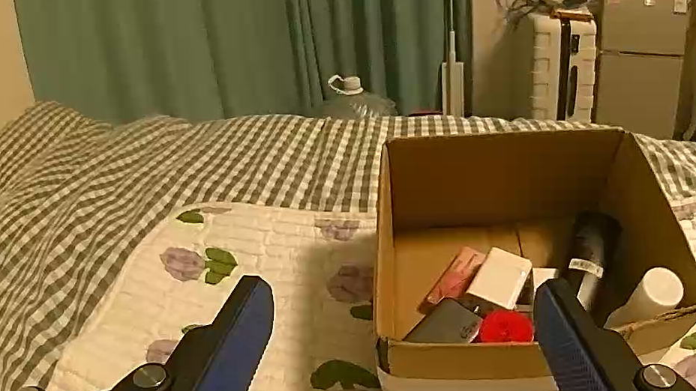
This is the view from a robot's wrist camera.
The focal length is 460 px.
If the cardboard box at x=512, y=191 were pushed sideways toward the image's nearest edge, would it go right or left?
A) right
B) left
A)

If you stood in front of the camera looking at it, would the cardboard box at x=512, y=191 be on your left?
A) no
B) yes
B)

